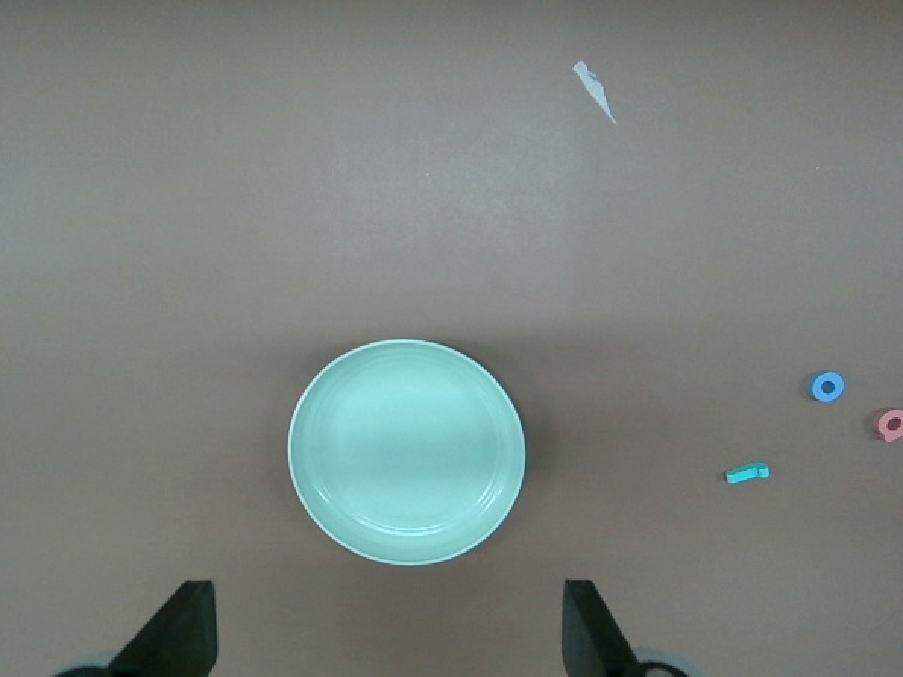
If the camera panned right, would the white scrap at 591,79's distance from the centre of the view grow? No.
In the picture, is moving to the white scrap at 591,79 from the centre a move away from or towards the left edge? Away from.
